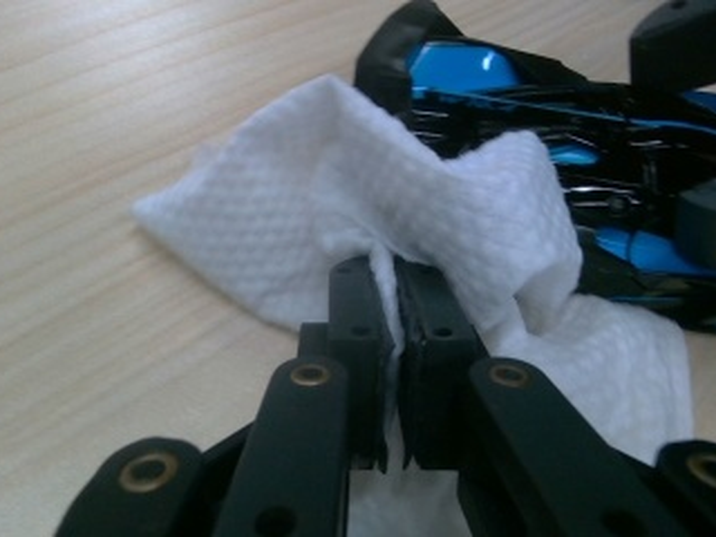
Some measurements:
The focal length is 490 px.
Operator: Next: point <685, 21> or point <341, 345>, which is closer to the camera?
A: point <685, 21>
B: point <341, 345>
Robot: B
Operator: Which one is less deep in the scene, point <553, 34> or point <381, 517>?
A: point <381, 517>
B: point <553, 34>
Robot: A
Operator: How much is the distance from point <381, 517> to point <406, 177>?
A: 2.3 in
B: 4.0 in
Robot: A
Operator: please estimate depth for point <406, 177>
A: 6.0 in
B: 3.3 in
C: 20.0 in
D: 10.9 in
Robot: B
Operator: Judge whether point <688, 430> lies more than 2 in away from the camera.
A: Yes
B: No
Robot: A
